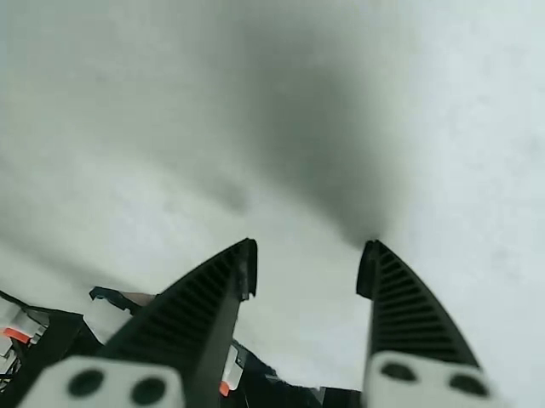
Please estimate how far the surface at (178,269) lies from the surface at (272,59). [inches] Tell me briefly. It's about 5 inches.
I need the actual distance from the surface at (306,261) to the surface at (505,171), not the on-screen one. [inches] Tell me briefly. 3 inches or so.
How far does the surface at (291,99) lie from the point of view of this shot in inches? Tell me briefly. 4 inches from the camera.
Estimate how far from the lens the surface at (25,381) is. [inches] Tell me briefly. I'd estimate 12 inches.
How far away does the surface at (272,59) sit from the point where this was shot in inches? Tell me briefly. Looks like 3 inches.
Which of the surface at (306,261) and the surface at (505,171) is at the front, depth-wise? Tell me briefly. The surface at (505,171) is nearer the lens.
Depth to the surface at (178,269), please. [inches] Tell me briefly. It's 7 inches away.
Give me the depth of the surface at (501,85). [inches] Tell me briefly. 3 inches, roughly.
